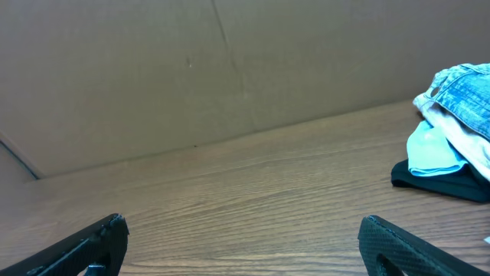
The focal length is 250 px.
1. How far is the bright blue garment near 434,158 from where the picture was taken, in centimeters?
31.9
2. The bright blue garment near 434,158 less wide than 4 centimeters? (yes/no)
No
